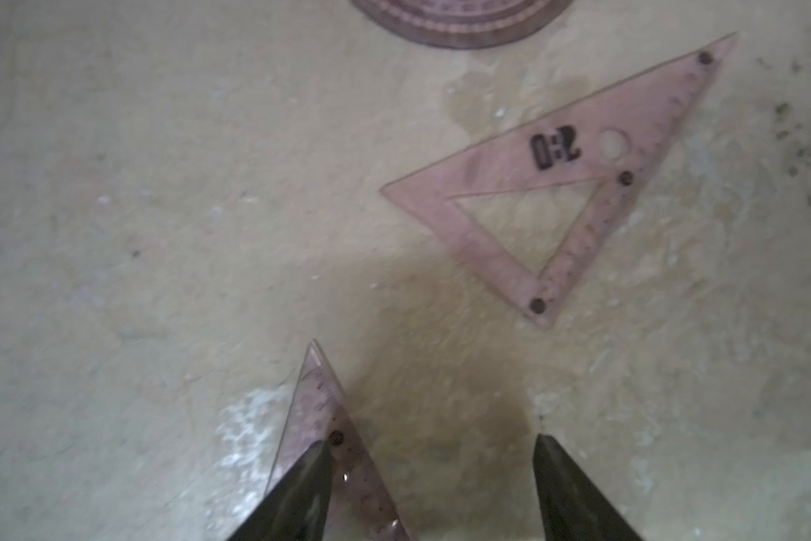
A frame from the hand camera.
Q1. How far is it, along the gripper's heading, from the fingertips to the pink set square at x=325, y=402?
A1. Approx. 0.4 in.

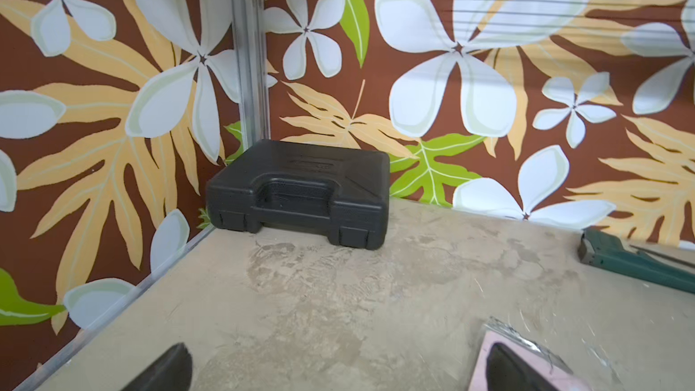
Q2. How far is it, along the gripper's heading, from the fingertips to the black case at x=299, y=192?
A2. Approx. 11.0 in.

